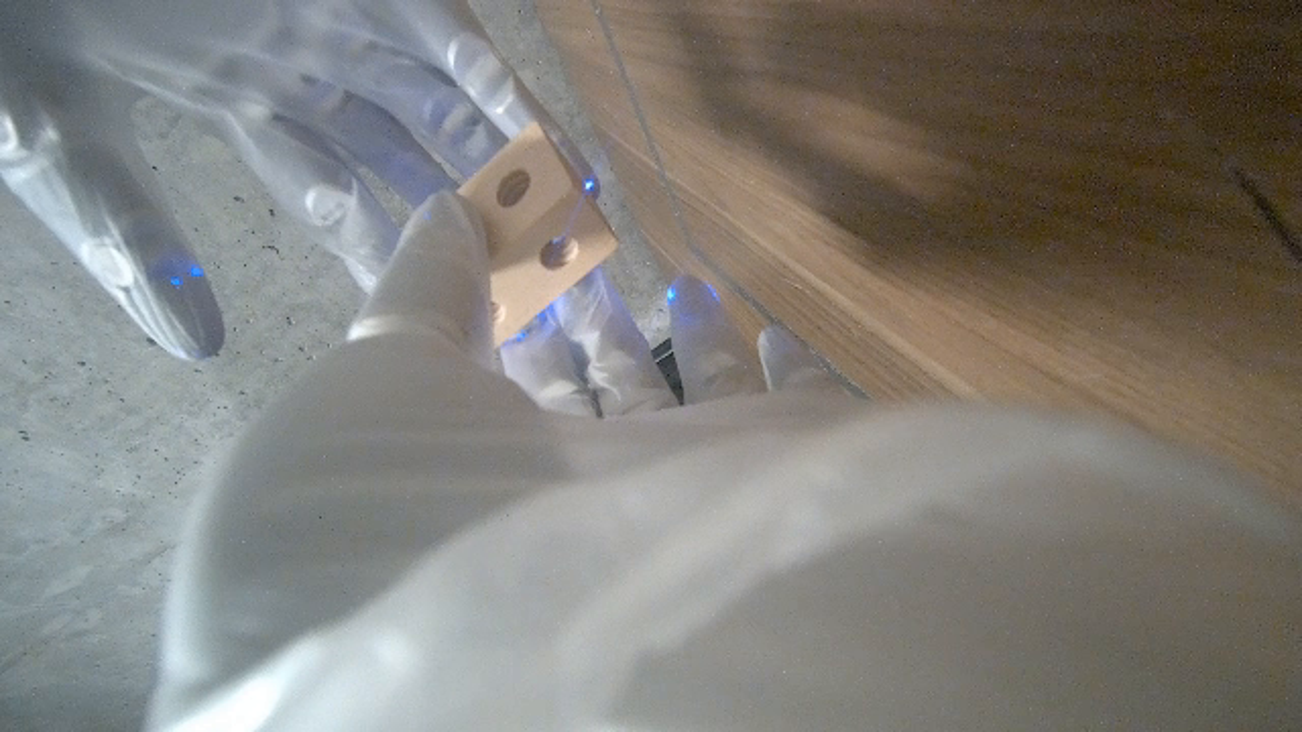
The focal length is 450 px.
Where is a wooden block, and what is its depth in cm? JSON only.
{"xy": [525, 194], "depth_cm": 11.9}
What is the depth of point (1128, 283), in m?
0.118
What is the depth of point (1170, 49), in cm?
8.8
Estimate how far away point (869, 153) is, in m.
0.174
